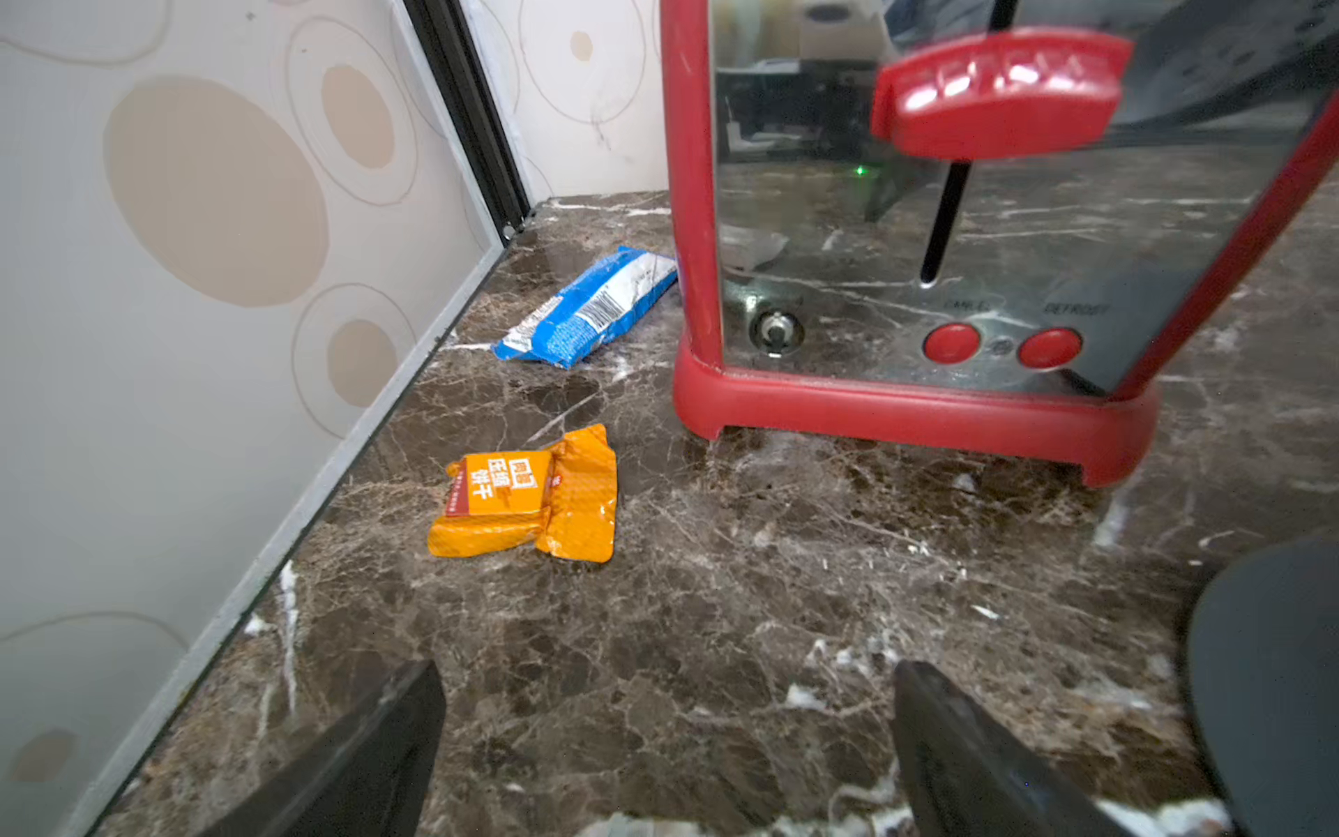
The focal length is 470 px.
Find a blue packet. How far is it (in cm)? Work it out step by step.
Pixel: (593, 312)
Opposite edges: (568, 286), (610, 340)
Size in the image = √((610 - 568)² + (340 - 286)²) = 68 px
Actual size ≈ 4.1 cm
Distance from the camera = focal length · actual size / size in the image = 470 · 4.1 / 68 = 28.3 cm
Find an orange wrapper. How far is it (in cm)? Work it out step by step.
Pixel: (523, 495)
Opposite edges: (451, 488), (616, 494)
Size in the image = √((616 - 451)² + (494 - 488)²) = 165 px
Actual size ≈ 7.1 cm
Distance from the camera = focal length · actual size / size in the image = 470 · 7.1 / 165 = 20.2 cm
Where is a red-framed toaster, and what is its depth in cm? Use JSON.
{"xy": [978, 196], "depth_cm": 12.4}
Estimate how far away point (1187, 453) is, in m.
0.184
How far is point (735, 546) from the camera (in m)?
0.187
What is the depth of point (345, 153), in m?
0.312
